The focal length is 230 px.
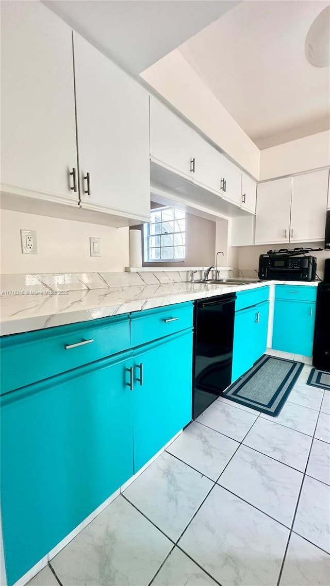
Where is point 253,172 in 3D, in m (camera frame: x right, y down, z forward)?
(1.05, -1.44, 2.75)

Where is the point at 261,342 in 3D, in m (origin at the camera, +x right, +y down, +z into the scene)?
(1.07, 0.55, 2.58)

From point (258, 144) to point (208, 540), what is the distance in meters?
3.86

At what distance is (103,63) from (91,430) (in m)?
1.72

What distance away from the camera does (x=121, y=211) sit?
52.1 inches

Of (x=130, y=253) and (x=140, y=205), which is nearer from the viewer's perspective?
(x=140, y=205)

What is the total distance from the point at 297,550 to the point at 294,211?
9.52 ft

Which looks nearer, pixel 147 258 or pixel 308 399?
pixel 308 399

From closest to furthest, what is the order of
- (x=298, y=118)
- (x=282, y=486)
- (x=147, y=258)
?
(x=282, y=486) → (x=298, y=118) → (x=147, y=258)

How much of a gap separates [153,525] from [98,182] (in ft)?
5.29

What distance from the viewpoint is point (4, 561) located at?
0.72 metres

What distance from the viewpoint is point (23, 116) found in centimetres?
92

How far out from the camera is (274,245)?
3.17 metres

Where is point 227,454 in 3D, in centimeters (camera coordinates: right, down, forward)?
(37, 96, 137)

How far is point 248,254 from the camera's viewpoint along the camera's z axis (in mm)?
3404

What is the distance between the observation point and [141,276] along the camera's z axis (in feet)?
6.21

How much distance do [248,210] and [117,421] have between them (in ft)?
8.71

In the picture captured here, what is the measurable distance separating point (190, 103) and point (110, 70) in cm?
70

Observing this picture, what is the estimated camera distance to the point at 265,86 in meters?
2.11

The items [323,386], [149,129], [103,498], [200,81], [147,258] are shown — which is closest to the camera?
[103,498]

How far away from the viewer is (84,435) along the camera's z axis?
0.89 meters

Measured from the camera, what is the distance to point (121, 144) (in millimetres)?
1285

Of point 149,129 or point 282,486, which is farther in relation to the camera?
point 149,129
